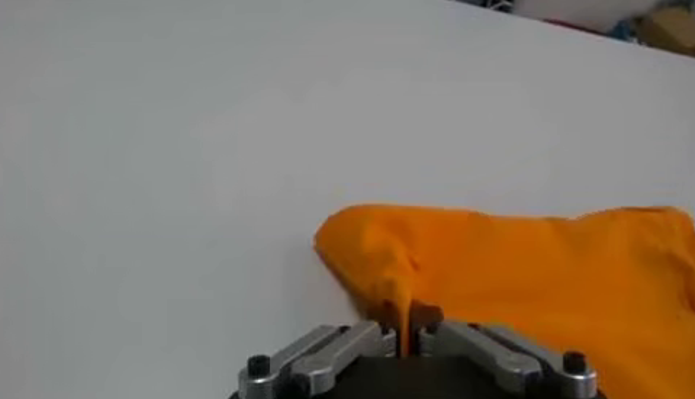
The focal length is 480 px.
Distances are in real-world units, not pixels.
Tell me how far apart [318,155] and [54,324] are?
0.17 metres

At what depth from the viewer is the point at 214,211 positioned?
0.26m

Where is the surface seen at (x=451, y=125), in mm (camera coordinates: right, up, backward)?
(85, 60, -383)

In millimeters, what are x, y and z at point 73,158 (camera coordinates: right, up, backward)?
(-144, 21, -260)

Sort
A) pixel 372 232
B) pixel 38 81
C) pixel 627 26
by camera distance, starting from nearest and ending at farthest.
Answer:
pixel 372 232 < pixel 38 81 < pixel 627 26

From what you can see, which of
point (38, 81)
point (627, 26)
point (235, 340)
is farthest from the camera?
point (627, 26)

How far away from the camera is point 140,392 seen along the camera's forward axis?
188 mm

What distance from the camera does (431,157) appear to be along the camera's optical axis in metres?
0.34

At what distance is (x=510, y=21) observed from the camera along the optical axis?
0.60 metres

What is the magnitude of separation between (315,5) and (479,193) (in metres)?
0.27

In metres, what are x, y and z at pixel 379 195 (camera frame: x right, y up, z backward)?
(0.021, 0.003, -0.302)

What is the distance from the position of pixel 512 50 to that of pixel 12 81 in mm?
465

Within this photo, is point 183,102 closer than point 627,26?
Yes

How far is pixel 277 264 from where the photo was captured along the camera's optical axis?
0.25 m

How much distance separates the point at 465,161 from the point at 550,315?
131 millimetres

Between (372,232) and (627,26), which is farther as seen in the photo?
(627,26)

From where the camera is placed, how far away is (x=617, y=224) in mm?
306

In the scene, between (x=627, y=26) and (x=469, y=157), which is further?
(x=627, y=26)

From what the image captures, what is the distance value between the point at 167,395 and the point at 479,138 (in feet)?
0.95

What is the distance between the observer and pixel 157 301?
0.22 m

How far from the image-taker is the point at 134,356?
0.20 m

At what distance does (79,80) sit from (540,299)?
31.0cm

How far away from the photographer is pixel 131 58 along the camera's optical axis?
33.5 centimetres
